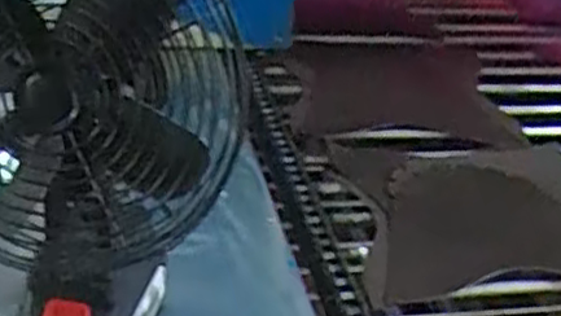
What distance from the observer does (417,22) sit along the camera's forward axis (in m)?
1.528

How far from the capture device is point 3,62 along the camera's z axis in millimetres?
484

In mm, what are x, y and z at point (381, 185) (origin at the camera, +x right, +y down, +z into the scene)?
(100, 28, 838)

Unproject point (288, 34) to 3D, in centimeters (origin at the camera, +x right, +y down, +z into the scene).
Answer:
(1.0, -16.6, 114.2)

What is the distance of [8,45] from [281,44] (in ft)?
2.176

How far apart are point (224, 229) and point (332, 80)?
0.414 m

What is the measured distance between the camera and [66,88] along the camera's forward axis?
0.511 m

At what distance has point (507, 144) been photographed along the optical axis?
37.38 inches

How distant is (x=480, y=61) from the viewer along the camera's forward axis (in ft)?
3.915

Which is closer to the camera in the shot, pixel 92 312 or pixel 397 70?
pixel 92 312

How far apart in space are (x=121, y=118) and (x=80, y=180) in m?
0.063

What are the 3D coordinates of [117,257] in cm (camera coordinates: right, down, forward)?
(-10.3, 6.2, 53.4)

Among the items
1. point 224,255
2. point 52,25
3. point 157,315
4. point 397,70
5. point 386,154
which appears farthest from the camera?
point 397,70

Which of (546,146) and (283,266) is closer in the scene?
(283,266)

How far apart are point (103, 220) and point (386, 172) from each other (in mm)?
398

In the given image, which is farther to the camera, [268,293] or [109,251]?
[268,293]

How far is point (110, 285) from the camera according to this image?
0.546m

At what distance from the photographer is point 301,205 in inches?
32.02

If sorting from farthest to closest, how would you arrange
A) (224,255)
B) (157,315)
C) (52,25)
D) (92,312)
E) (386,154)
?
1. (386,154)
2. (224,255)
3. (157,315)
4. (92,312)
5. (52,25)

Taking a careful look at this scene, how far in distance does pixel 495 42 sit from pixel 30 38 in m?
0.907

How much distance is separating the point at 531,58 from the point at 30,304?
2.901 feet

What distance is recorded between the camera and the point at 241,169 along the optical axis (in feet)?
2.714

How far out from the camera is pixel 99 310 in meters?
0.553
